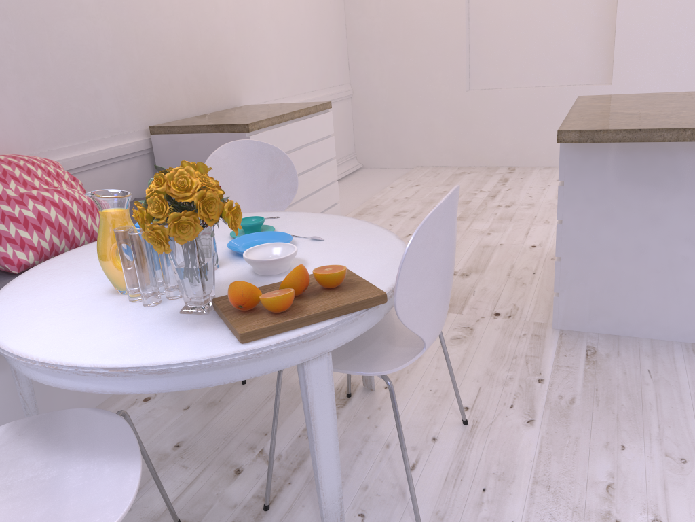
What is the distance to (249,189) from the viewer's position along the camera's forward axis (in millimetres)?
2604

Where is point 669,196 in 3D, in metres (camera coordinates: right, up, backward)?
(1.17, 0.23, -2.18)

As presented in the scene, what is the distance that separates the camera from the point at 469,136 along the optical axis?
224 inches

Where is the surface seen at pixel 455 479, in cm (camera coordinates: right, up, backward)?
(31, -62, -172)

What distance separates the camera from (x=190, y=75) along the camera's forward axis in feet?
12.2

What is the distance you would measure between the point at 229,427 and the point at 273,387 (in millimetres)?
269

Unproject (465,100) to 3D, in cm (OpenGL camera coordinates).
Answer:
(109, 149, -558)

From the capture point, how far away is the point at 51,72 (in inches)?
111

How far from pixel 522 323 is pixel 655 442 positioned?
854mm

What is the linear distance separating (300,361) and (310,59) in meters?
4.35

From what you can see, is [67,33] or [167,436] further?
[67,33]

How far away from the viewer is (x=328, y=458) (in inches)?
55.5

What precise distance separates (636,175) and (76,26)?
8.60 ft

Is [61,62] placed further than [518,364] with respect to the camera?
Yes

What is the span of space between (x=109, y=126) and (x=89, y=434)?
2.27m

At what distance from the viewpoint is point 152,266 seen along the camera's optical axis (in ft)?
4.69

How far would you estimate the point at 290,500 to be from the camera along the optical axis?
1.69m

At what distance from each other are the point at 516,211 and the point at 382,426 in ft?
8.61

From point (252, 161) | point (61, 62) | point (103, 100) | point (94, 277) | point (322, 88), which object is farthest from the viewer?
point (322, 88)

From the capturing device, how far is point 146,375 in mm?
1204

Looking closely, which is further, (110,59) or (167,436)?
(110,59)

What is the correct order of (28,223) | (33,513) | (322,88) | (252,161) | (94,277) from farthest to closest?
(322,88)
(252,161)
(28,223)
(94,277)
(33,513)

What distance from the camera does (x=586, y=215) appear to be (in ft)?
7.62
